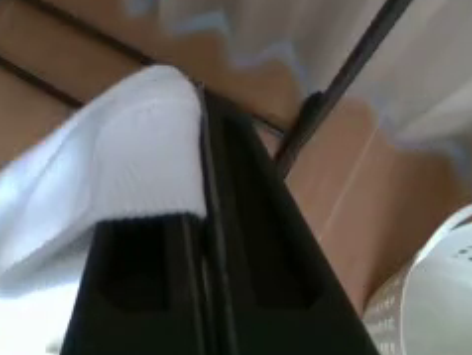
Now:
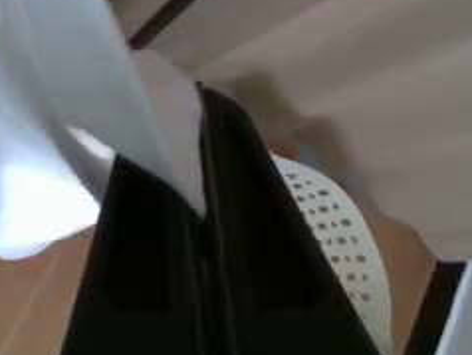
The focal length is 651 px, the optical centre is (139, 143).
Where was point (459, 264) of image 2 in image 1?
out of view
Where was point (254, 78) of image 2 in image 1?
out of view
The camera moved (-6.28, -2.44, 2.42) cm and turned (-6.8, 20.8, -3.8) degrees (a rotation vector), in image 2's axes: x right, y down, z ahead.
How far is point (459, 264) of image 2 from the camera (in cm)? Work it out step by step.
Match in image 1: out of view, so can't triangulate
Estimated depth ≈ 154.5 cm
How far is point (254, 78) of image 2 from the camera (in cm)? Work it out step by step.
Match in image 1: out of view, so can't triangulate
Estimated depth ≈ 136.6 cm
